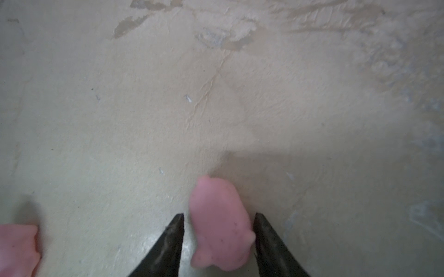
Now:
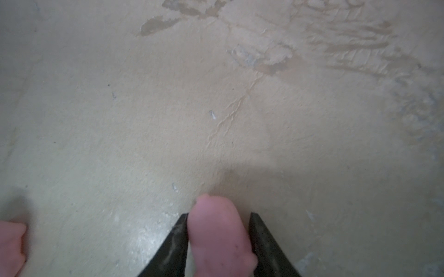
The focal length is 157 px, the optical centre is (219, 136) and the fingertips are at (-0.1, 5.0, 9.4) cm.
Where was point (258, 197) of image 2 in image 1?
[239, 168]
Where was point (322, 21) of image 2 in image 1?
out of view
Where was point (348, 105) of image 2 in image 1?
[316, 64]
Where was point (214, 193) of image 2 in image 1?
[200, 171]
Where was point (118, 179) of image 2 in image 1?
[111, 172]
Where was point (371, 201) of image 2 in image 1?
[349, 153]
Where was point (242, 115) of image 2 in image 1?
[215, 94]
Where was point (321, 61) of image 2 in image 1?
[285, 27]
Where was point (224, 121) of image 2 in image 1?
[199, 102]
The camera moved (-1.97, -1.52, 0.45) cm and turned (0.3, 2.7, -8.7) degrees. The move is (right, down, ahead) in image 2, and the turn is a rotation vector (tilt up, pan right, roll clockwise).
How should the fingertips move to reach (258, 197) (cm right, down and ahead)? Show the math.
Same point in image 1: (239, 168)
Lens distortion: small
Corrected for the turn = (239, 168) rotated by (-0.3, -2.7, 8.7) degrees = (226, 171)
Disparity in x = 226 − 258 = -32 px
Pixels from centre = 226 − 219 = 7 px
Depth = (focal length × move right − pixels from centre × move ahead) / disparity = (157 × (-1.97) − 7 × 0.45) / (-32) = (-309.29 − 3.15) / (-32) = -312.44 / (-32) = 9.8 cm
Right of the camera ≈ 2.4 cm
Down from the camera ≈ 3.6 cm
From the fingertips = (right, down, depth) − fingertips = (2.4, 3.6, 9.8) − (-0.1, 5.0, 9.4) = (2.5, -1.4, 0.4) cm
Would the fingertips close on that exact spot? maybe
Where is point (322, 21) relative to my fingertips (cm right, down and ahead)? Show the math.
Same point in image 1: out of view, so can't triangulate
Depth by eye ≈ 11.4 cm
Right of the camera ≈ 7.6 cm
Down from the camera ≈ -7.9 cm
From the fingertips = (right, down, depth) − fingertips = (7.6, -7.9, 11.4) − (-0.1, 5.0, 9.4) = (7.7, -12.9, 2.0) cm
Would the fingertips close on that exact spot? no
